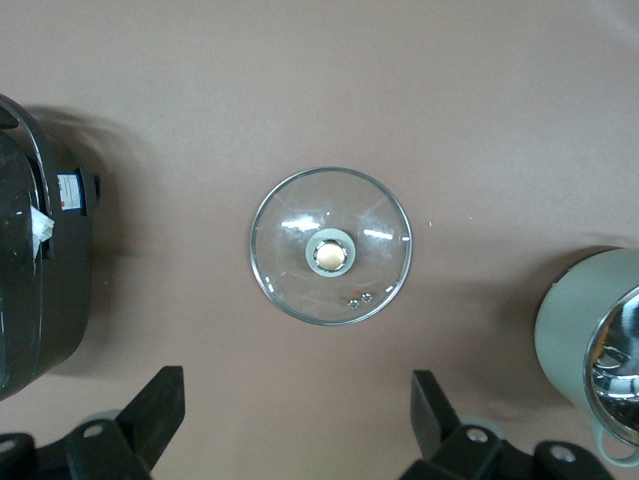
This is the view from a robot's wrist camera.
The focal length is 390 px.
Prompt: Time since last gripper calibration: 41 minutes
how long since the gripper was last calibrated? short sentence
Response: It was last calibrated 41 minutes ago.

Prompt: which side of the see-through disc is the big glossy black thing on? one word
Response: Left

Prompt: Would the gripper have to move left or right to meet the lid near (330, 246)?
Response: right

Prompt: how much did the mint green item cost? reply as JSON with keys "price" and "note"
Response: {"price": null, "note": "can't tell the price from a photo"}

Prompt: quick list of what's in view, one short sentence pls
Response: There's a round glass lid with a knob, a mint green pot, a glossy black appliance and two black gripper fingers.

